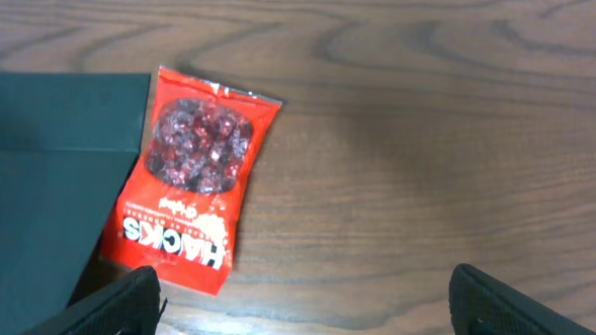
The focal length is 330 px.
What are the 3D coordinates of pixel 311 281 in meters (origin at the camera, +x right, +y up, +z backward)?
(0.011, -0.094, -0.267)

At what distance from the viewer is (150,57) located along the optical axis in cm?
32.0

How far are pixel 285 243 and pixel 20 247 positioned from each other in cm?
19.9

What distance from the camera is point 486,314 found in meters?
0.073

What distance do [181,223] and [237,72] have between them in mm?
148

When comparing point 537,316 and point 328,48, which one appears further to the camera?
point 328,48

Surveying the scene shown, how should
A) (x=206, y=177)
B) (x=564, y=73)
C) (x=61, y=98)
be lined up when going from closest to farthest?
(x=206, y=177) < (x=564, y=73) < (x=61, y=98)

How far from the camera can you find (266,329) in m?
0.262

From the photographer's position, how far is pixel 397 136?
0.289 m

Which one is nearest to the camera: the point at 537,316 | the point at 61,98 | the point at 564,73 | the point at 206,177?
the point at 537,316

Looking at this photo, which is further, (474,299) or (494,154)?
(494,154)

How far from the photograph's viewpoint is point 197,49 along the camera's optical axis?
1.045 ft

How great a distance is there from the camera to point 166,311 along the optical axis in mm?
270

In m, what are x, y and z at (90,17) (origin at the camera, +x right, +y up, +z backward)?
(-0.211, 0.152, -0.334)

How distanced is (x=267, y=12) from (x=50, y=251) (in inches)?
10.83

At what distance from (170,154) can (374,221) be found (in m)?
0.175

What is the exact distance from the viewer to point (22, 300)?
0.713 ft

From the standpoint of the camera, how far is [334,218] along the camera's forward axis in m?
0.277

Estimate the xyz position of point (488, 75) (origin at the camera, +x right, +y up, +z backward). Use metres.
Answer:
(0.172, 0.083, -0.295)

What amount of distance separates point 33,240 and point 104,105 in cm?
13.2

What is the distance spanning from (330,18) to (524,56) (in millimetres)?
181

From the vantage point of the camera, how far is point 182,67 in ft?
1.035

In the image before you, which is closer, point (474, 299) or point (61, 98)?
point (474, 299)
